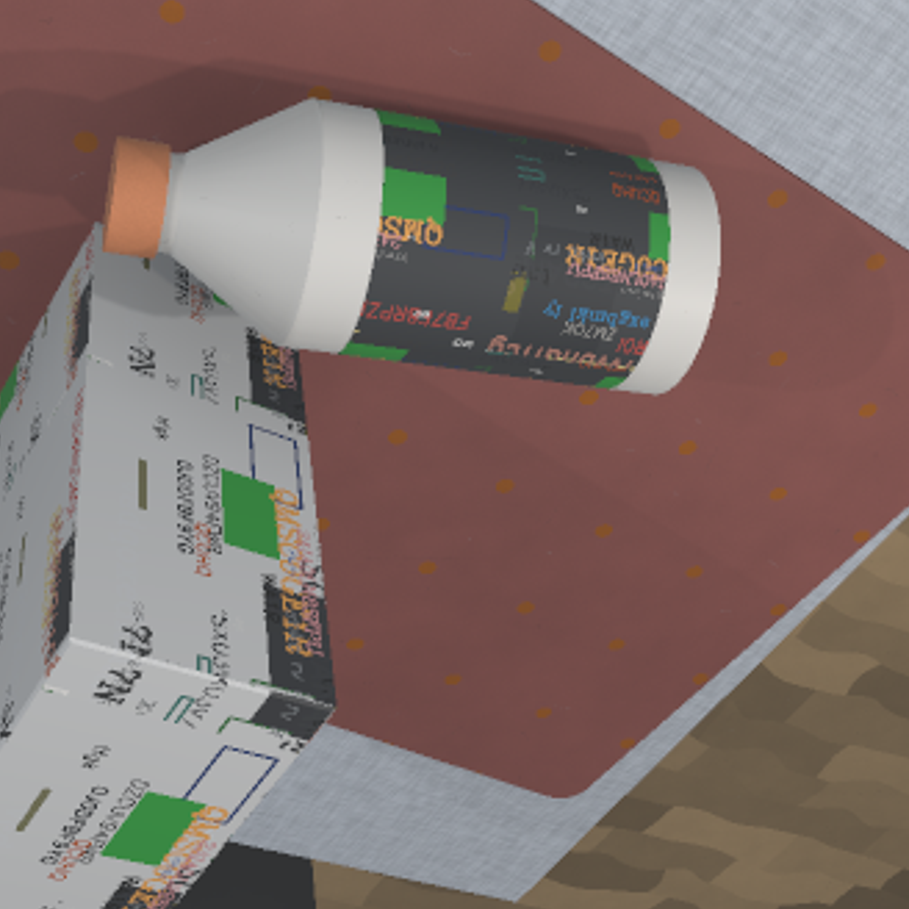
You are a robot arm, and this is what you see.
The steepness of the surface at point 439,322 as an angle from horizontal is 5°.
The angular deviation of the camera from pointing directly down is 43°.
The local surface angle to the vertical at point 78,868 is 90°.
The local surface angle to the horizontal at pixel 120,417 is 90°.
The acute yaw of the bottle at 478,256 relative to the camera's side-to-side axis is 16°.
